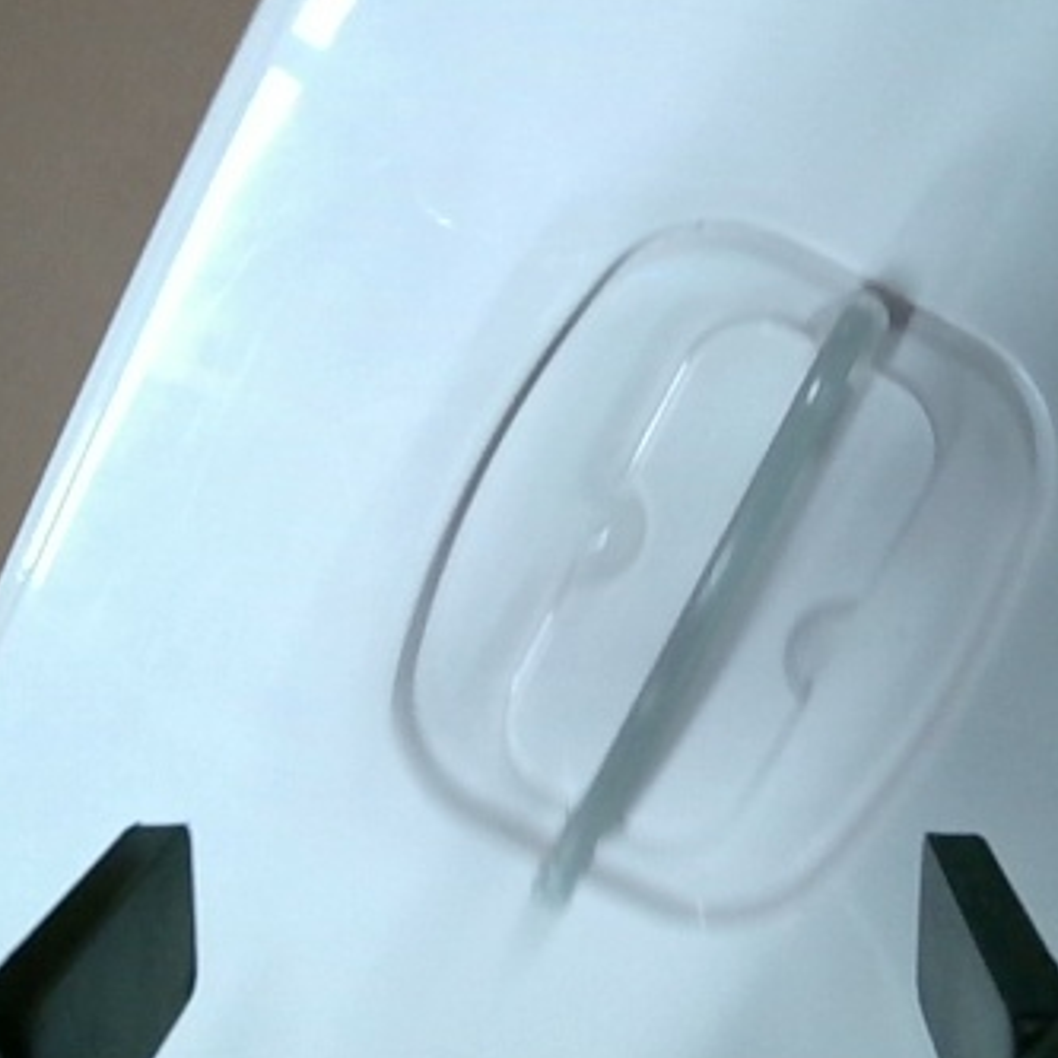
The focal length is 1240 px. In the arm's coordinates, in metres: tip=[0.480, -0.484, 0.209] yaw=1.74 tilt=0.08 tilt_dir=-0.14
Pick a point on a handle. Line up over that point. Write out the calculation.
Handle: pixel (725, 576)
Spot straight below the gripper: (594, 658)
Error right in the image: about 0.025 m
Error up in the image: about 0.015 m
Image right, in the arm's axes = (cos(yaw), sin(yaw)) = (cos(1.74), sin(1.74)) = (-0.168, 0.986)
Image up, in the arm's axes = (-sin(yaw), cos(yaw)) = (-0.986, -0.168)
Move = error right * image right + error up * image up = 0.025 * (-0.168, 0.986) + 0.015 * (-0.986, -0.168) = (-0.019, 0.022) m
New position = tip + move = (0.480, -0.484) + (-0.019, 0.022) = (0.461, -0.462) m
Length of the move = sqrt((-0.019)^2 + 0.022^2) = 0.029 m
Lined up to begin with (within 0.02 m)? 0.029 >= 0.02, so no
